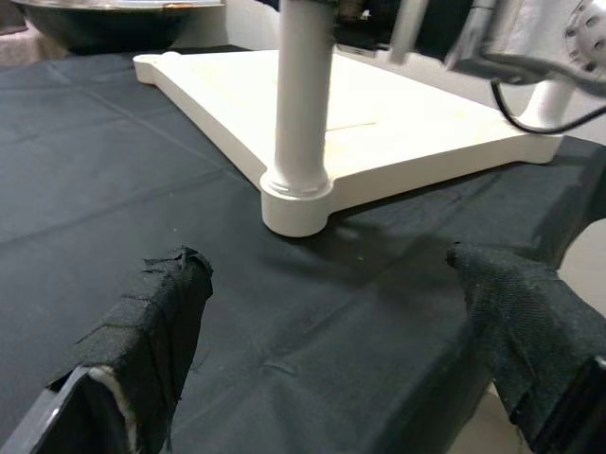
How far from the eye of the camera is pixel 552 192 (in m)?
0.394

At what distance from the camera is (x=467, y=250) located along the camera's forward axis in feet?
0.322

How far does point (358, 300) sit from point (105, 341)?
0.195 metres

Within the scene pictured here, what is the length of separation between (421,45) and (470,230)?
171 mm

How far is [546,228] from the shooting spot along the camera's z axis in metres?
0.332

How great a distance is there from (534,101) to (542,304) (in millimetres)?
460

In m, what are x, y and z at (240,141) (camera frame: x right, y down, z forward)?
(-0.059, -0.081, 0.364)

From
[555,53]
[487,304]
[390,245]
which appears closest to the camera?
[487,304]

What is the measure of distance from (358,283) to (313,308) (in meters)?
0.039

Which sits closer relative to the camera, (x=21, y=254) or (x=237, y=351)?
(x=237, y=351)

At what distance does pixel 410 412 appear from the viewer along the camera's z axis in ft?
0.615

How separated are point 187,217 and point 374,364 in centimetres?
18.7

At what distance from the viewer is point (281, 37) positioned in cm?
23.0

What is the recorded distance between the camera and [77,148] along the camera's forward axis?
0.404 m

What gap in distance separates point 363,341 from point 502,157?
314 millimetres

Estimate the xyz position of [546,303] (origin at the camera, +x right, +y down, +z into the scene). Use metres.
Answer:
(0.044, 0.014, 0.069)

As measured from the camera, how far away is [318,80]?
23.9cm

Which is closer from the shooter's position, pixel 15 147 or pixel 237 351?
pixel 237 351

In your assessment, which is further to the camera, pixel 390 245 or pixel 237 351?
pixel 390 245

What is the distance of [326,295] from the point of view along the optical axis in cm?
24.6

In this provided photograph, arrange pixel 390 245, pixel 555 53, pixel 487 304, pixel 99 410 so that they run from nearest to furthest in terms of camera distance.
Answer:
pixel 99 410
pixel 487 304
pixel 555 53
pixel 390 245

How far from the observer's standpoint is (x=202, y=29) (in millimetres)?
879

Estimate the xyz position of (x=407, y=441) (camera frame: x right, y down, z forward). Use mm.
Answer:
(49, 101, 181)
